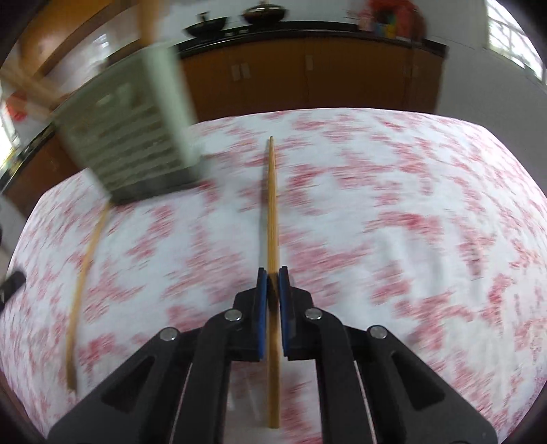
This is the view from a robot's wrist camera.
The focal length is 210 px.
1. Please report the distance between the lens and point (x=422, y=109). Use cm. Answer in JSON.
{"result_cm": 117.4}
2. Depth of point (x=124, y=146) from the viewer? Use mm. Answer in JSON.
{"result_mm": 146}
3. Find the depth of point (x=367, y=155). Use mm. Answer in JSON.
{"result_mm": 202}
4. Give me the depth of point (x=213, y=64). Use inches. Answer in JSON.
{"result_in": 36.3}
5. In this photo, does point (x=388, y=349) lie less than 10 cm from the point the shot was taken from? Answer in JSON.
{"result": true}
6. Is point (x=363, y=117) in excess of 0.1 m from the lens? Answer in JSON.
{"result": true}
